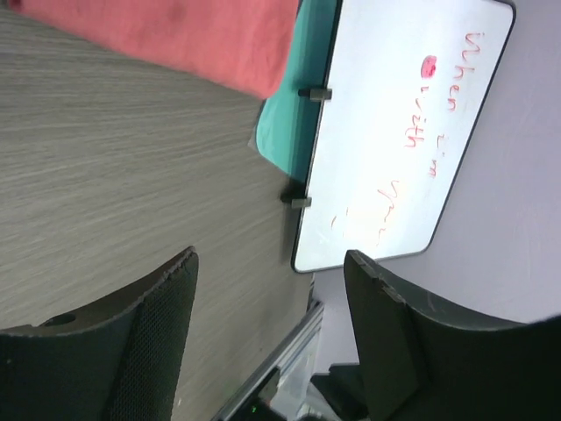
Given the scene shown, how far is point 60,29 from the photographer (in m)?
0.185

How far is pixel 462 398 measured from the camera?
2.44 inches

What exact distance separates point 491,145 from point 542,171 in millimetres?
84

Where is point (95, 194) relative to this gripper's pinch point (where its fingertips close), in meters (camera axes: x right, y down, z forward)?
(-0.127, -0.031, 0.089)

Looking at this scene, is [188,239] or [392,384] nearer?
[392,384]

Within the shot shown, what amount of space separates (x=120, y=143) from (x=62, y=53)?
0.213ft

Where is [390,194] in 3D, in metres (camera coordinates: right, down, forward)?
(0.173, -0.029, 0.546)

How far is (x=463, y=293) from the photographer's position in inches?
25.74

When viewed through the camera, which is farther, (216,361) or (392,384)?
(216,361)

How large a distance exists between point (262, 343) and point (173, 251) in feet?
1.033

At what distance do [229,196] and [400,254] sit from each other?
378 mm

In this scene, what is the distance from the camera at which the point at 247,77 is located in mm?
299

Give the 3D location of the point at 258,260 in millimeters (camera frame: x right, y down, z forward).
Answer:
(-32, 67, 474)

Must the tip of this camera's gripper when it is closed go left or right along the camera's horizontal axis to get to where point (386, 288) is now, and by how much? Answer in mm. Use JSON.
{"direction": "right", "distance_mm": 33}

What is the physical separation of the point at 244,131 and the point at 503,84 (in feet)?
1.433

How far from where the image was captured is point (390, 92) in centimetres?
46.1

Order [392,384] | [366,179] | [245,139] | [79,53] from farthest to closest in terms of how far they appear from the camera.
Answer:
[366,179], [245,139], [79,53], [392,384]

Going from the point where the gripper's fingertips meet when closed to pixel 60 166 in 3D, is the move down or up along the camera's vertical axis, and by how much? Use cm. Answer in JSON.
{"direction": "up", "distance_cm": 4.7}

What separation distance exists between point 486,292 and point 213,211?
1.796ft

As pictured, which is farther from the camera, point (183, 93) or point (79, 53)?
point (183, 93)

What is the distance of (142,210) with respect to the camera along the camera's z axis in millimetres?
278

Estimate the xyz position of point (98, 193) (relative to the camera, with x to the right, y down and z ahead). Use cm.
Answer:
(-12.9, -1.3, 24.0)

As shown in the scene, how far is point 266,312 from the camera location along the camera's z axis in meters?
0.549

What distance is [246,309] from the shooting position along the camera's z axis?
0.486m

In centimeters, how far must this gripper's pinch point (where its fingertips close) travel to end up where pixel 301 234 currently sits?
34.9

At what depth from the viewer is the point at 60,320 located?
2.91 inches

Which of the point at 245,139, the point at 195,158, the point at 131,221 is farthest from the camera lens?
the point at 245,139
